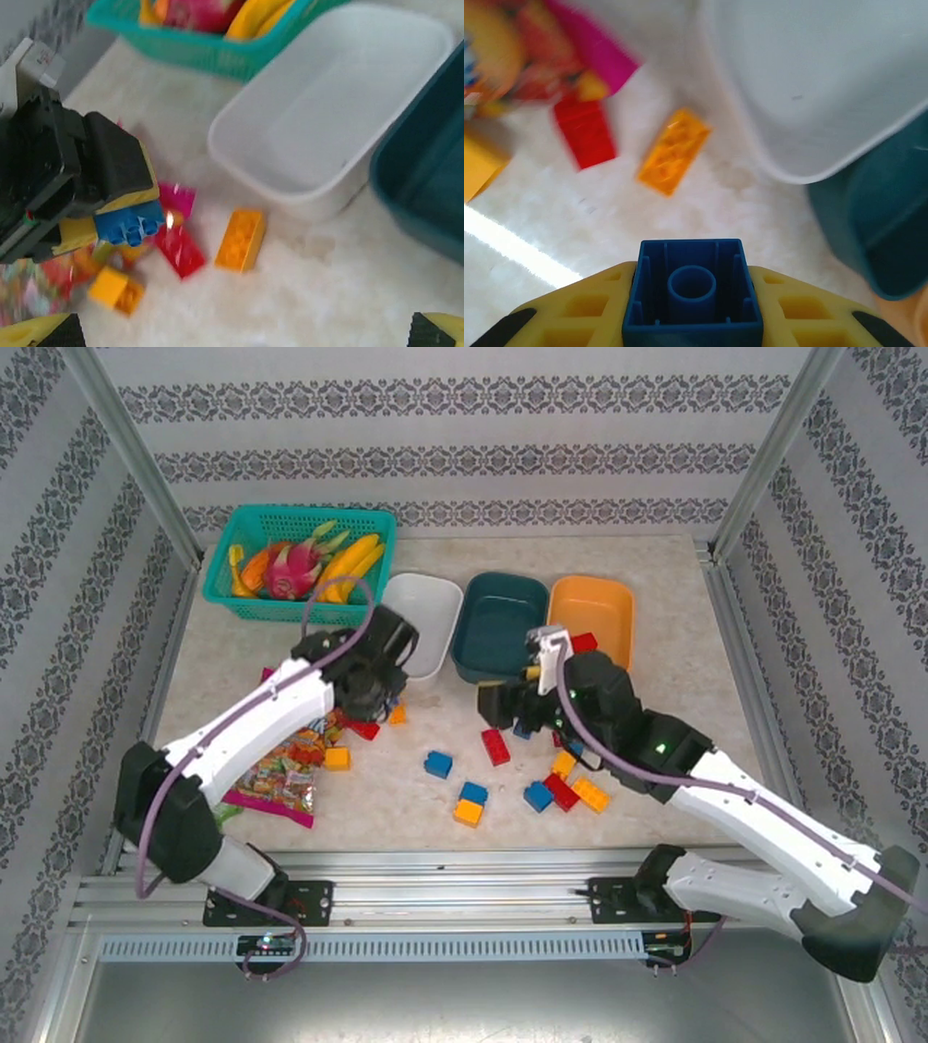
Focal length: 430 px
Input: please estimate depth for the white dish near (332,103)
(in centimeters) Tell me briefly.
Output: Somewhere near 48.8cm.
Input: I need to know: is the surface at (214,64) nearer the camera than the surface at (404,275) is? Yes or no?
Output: No.
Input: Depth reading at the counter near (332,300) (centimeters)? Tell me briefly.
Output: Depth: 36.5cm.
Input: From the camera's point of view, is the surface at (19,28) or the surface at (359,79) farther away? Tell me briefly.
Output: Looks like the surface at (19,28).
